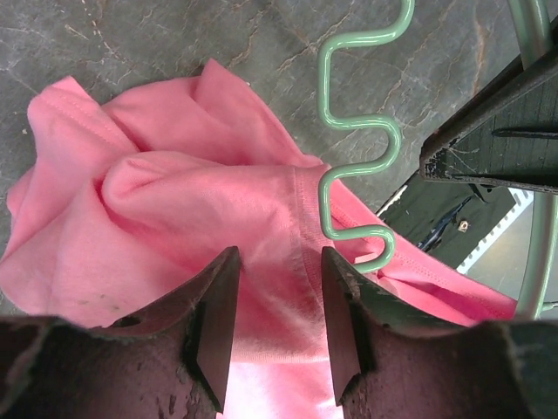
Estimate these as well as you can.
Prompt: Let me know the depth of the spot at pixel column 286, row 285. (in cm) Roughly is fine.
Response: 15

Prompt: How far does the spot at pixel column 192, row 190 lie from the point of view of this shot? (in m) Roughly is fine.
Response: 0.14

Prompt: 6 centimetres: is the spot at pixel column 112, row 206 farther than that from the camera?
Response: Yes.

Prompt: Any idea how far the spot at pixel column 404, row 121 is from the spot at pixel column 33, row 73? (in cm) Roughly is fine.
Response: 26

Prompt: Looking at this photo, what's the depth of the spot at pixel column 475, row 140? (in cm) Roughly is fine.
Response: 14

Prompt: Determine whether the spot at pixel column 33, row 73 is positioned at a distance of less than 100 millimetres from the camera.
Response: No.

